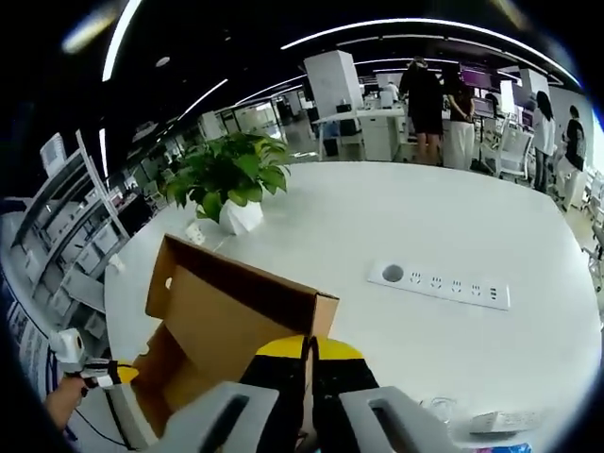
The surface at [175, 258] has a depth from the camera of 27.4 cm.
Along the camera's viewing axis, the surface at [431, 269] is 33.3 cm out.
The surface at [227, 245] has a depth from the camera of 57.3 cm.
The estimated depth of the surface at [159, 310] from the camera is 25.5 cm.
